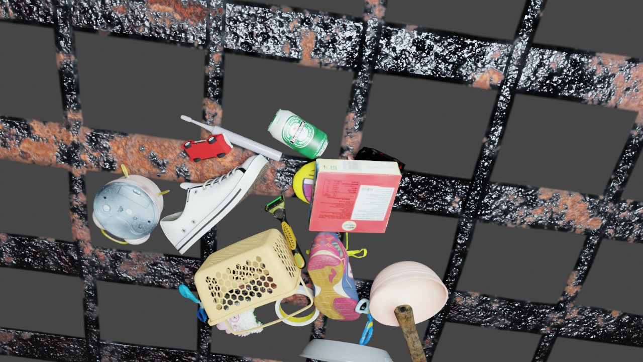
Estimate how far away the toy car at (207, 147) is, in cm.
81.9
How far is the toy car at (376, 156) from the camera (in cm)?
82.4
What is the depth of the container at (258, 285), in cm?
88.5
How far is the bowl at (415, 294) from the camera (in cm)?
90.2
